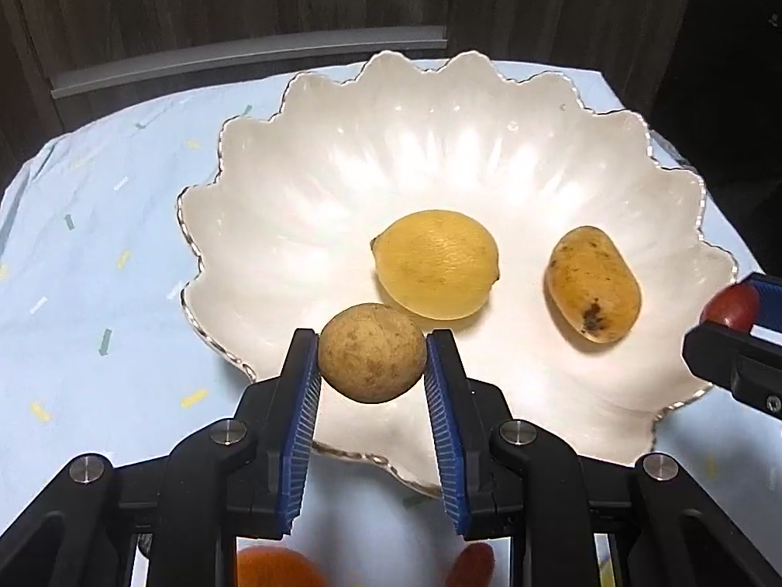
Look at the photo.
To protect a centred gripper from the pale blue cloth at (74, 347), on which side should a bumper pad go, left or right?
left
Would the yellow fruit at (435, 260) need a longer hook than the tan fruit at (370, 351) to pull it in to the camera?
yes
